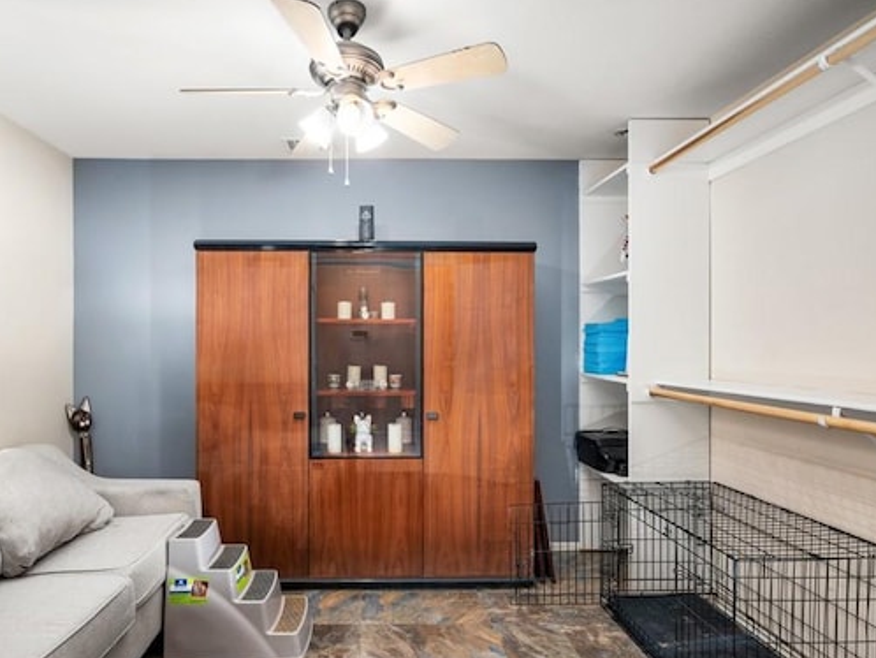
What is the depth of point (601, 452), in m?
3.129
